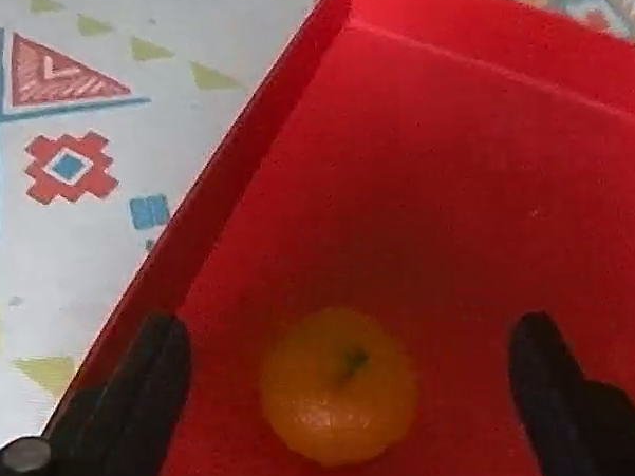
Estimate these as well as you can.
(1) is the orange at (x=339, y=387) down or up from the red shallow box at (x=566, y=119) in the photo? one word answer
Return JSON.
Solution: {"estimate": "down"}
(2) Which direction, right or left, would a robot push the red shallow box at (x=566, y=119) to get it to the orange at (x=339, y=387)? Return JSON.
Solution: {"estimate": "left"}
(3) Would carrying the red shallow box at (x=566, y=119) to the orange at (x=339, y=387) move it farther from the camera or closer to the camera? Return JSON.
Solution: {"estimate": "closer"}
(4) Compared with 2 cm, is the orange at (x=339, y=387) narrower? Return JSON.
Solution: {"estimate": false}
